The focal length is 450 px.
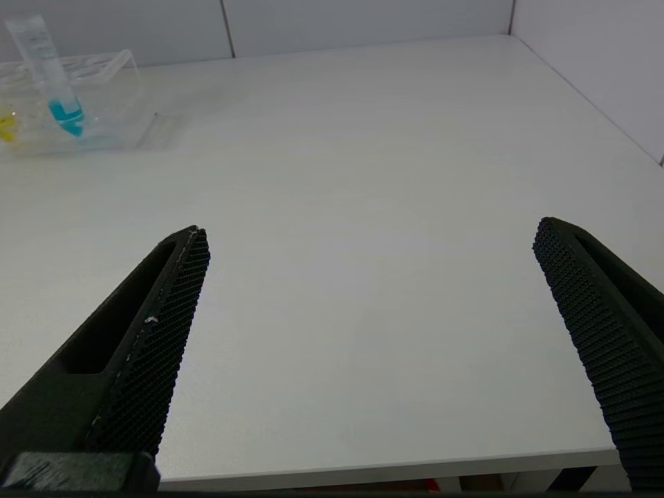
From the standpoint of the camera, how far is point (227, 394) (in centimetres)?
26.3

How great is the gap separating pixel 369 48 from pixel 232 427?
1.953 feet

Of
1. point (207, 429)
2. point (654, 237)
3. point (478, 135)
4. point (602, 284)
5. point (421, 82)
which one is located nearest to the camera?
point (602, 284)

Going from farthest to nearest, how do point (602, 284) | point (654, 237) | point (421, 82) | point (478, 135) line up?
1. point (421, 82)
2. point (478, 135)
3. point (654, 237)
4. point (602, 284)

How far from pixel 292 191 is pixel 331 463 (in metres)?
0.248

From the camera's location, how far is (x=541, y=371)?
25.5 cm

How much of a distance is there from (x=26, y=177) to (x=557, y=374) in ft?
1.677

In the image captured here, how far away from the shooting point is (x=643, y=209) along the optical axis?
1.144ft

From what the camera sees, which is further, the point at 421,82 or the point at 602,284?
the point at 421,82

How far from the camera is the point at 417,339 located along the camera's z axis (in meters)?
0.278

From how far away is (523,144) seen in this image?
0.437 meters

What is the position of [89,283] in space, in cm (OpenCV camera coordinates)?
(-18.3, 2.6, 34.0)

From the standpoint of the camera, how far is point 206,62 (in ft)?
2.271

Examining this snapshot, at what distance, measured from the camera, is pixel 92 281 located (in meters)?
0.341

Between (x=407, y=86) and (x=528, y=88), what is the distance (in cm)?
14.2

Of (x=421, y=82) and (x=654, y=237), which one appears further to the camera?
(x=421, y=82)

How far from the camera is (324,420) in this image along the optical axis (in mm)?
246

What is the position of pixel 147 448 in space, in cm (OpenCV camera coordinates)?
(-3.4, 3.7, 8.4)

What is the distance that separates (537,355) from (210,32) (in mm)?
638

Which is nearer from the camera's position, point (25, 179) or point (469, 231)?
point (469, 231)

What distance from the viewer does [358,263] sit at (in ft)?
1.092

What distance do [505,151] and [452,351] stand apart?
0.795 feet

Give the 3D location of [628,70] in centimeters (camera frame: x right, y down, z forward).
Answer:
(27.8, -16.7, 41.9)
